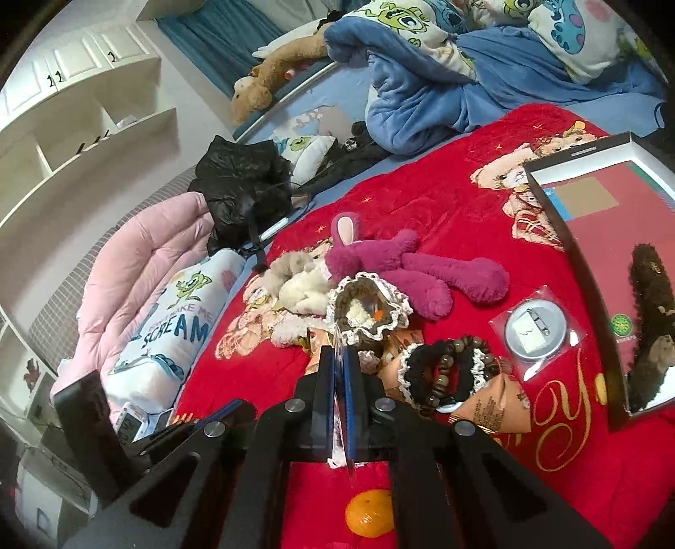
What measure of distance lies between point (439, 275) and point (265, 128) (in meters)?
1.37

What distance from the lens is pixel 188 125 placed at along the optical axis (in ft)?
4.09

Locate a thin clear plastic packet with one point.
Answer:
(340, 406)

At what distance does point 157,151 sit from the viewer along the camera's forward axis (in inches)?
48.96

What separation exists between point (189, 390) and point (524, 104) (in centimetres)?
103.7

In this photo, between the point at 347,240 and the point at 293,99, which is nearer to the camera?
the point at 347,240

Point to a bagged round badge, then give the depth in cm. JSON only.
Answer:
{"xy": [535, 331], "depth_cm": 15.4}

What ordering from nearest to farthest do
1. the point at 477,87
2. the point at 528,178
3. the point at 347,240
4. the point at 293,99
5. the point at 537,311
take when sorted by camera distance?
1. the point at 537,311
2. the point at 528,178
3. the point at 347,240
4. the point at 477,87
5. the point at 293,99

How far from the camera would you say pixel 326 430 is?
0.231 feet

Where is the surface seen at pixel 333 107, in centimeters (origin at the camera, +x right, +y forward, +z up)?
(-1.2, 104.8, 87.4)

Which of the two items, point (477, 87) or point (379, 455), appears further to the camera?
point (477, 87)

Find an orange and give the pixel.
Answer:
(371, 511)

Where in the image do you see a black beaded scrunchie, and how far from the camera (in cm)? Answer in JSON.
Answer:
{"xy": [442, 375], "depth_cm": 16.9}

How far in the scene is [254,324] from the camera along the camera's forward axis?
1.522ft

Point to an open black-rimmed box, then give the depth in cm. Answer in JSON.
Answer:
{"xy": [544, 198], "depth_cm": 19.9}

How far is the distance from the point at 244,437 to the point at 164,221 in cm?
116.1

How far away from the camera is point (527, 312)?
169 millimetres

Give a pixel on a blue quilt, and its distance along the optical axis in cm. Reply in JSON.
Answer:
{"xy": [422, 97], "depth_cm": 58.8}

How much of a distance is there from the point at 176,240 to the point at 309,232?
714 mm

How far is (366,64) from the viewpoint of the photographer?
0.65 m

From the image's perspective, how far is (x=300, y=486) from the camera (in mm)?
185

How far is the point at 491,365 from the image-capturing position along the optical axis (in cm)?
16.2

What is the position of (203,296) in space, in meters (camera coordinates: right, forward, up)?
(-0.372, 0.661, -0.028)
